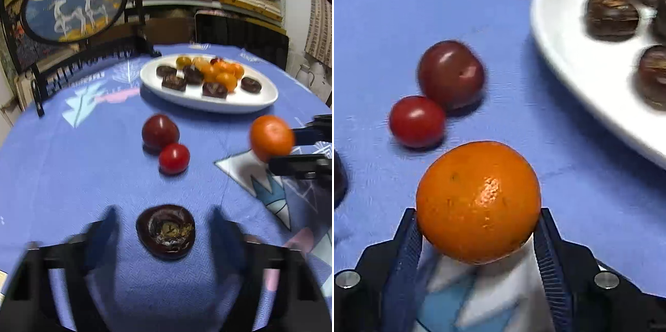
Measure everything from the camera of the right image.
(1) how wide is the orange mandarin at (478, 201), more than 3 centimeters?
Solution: Yes.
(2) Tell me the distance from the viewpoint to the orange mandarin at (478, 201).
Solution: 10.1 centimeters.
